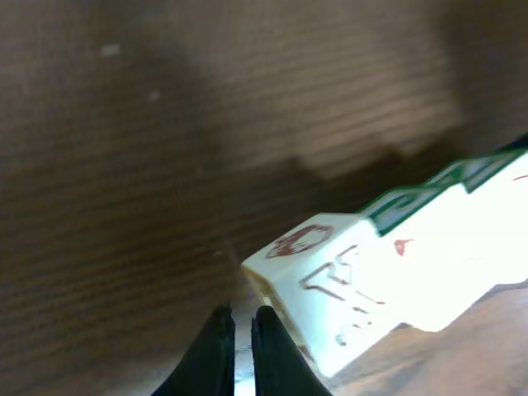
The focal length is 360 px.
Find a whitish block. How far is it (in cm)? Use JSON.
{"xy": [320, 273], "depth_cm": 8.6}
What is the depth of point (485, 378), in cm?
13.4
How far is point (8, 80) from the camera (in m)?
0.10
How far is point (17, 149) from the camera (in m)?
0.10
